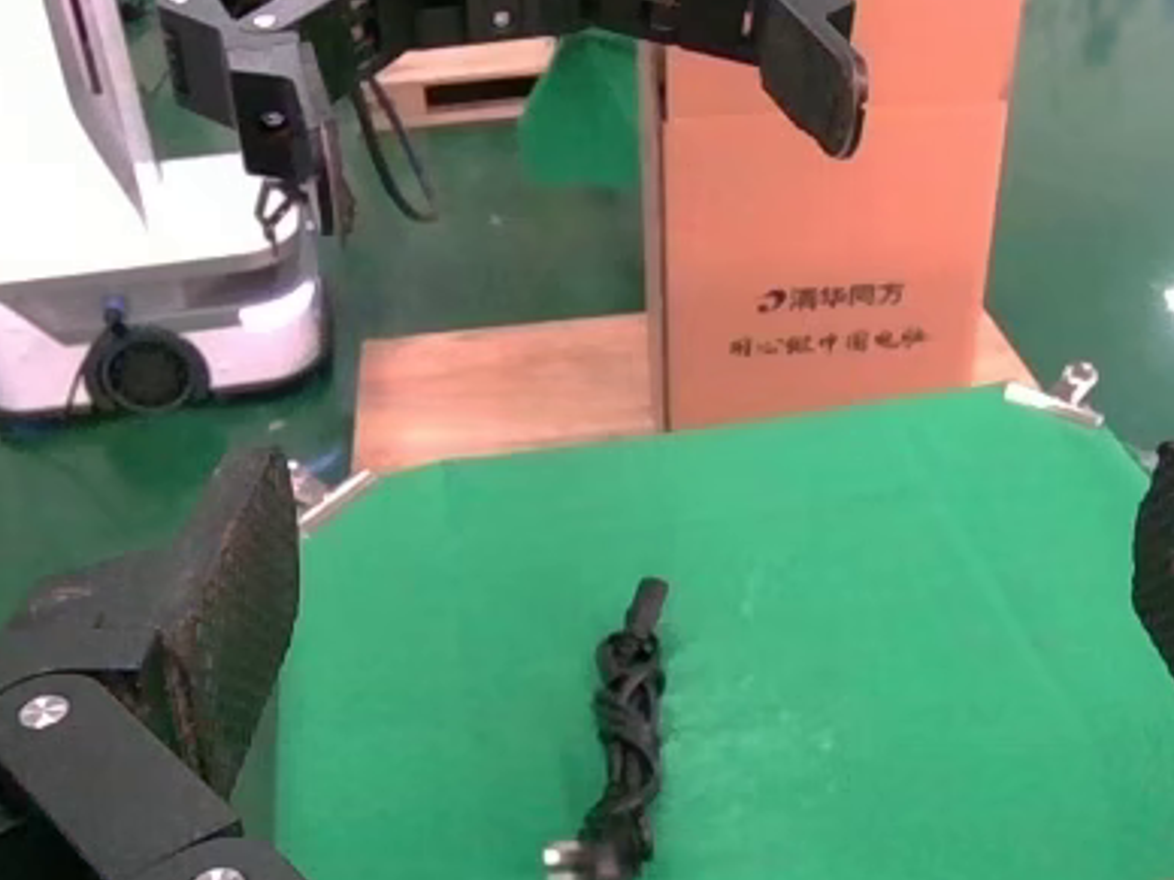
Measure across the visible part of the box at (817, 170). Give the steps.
Physical size ≈ 43.8 cm
Edge pixels: (645, 175), (999, 165)
Size in pixels = √((999 − 645)² + (175 − 165)²) = 354 px
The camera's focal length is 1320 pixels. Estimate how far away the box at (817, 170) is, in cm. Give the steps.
Depth = focal length × physical size ÷ size in pixels = 1320 × 43.8 ÷ 354 = 163.3 cm
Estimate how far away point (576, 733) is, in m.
0.77
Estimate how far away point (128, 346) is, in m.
2.31
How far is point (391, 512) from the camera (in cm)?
95.6
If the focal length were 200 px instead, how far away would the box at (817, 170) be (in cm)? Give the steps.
Depth = focal length × physical size ÷ size in pixels = 200 × 43.8 ÷ 354 = 24.7 cm
